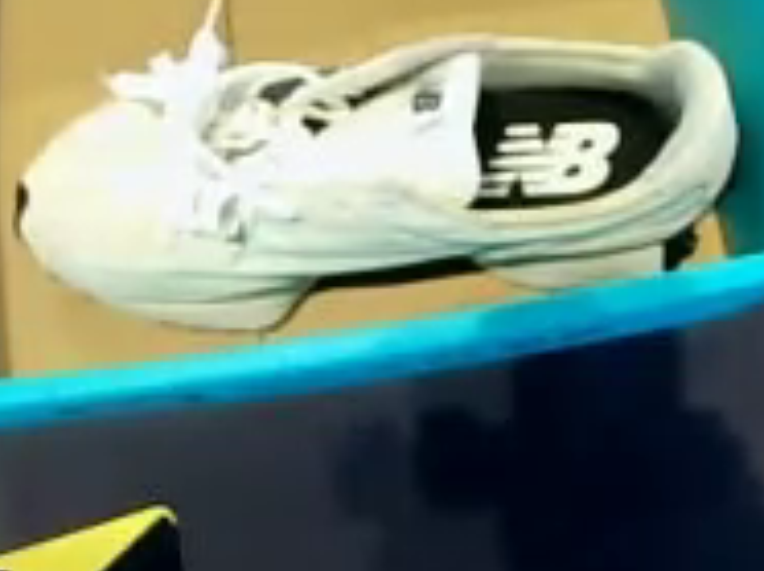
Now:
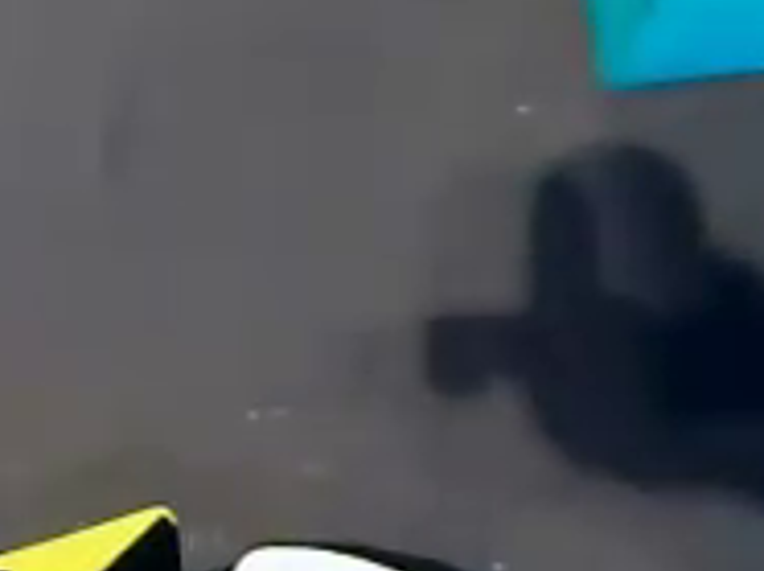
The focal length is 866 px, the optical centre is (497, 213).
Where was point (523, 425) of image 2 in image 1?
out of view
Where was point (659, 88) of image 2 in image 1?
[28, 428]
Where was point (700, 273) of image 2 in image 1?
out of view
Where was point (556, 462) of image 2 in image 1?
out of view
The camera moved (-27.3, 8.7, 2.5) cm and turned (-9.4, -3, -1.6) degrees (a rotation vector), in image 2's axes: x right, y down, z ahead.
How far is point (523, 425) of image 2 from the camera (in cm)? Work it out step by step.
Same point in image 1: out of view, so can't triangulate
Depth ~ 35.0 cm
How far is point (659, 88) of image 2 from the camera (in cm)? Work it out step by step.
Same point in image 1: (28, 428)
Lens distortion: too large to triangulate
Depth ~ 35.5 cm
